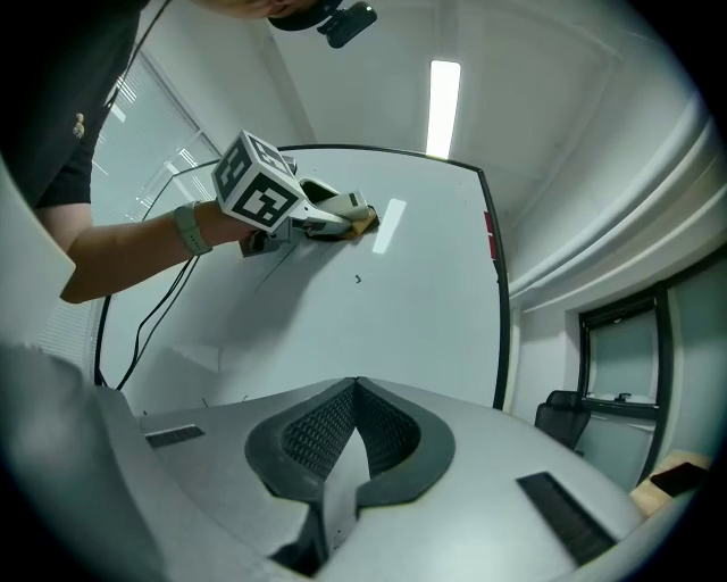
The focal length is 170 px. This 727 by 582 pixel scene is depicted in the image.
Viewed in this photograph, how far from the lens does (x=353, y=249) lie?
270 mm

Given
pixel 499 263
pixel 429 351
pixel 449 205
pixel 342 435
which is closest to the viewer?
pixel 342 435

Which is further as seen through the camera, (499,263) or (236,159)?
(499,263)

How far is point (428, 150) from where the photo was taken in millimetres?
1127

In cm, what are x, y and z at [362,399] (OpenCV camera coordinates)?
(0.1, 6.8, 9.5)

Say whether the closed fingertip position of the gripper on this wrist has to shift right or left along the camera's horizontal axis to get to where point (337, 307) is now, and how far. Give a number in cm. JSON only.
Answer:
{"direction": "left", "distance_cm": 2.7}

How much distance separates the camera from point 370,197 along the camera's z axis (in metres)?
0.31

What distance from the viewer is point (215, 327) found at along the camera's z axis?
23.7cm

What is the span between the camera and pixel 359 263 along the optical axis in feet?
0.86

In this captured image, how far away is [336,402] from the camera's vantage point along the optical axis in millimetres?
84

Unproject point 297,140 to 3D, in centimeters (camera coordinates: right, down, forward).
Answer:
(-73.9, -170.2, 154.2)

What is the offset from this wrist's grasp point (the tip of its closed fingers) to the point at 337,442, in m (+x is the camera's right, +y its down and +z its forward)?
(-0.007, 0.039, -0.025)

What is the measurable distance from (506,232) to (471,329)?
106.98 inches

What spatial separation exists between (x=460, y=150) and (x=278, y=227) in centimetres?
214.5

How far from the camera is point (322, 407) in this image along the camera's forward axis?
74 millimetres

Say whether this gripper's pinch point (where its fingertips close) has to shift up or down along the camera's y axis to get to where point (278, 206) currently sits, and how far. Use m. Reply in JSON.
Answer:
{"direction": "up", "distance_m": 0.139}

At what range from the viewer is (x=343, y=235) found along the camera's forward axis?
276 millimetres

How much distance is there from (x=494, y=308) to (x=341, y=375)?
253 millimetres

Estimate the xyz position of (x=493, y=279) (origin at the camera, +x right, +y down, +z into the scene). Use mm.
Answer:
(222, -16, 247)

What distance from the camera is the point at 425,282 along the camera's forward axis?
249 mm

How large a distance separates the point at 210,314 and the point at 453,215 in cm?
48.1

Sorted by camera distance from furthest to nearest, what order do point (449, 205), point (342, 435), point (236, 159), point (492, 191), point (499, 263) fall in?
point (492, 191)
point (449, 205)
point (499, 263)
point (236, 159)
point (342, 435)

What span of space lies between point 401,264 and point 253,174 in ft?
0.72

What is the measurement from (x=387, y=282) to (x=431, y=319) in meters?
0.08

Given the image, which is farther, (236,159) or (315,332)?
(315,332)

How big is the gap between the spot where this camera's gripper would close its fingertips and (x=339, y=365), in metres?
0.12

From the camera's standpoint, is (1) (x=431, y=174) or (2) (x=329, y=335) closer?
(2) (x=329, y=335)
